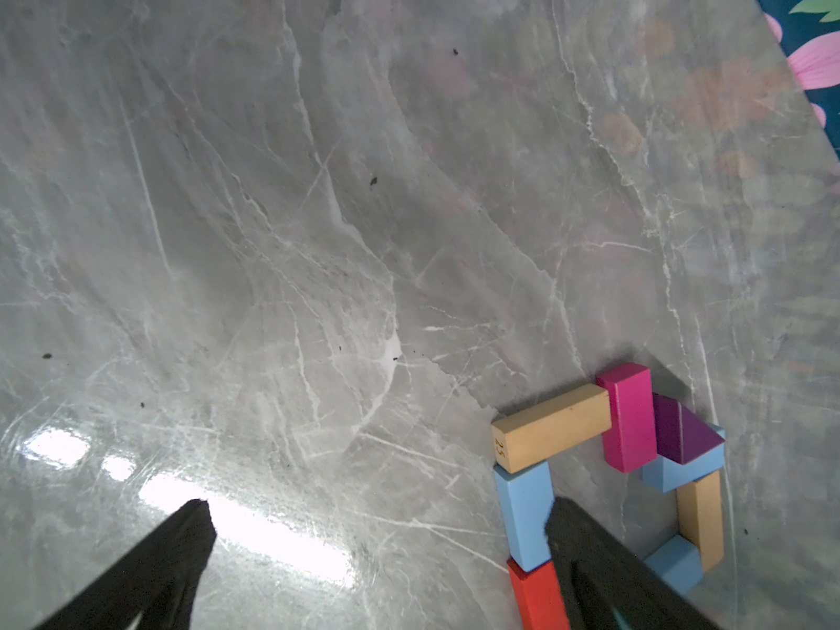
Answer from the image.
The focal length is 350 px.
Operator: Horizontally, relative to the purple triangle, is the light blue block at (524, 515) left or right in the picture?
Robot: Left.
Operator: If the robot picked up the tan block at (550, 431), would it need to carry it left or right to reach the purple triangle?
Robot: Right.
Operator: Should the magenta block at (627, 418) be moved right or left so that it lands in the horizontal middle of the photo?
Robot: Left.
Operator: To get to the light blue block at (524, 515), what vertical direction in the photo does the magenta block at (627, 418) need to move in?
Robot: Down.
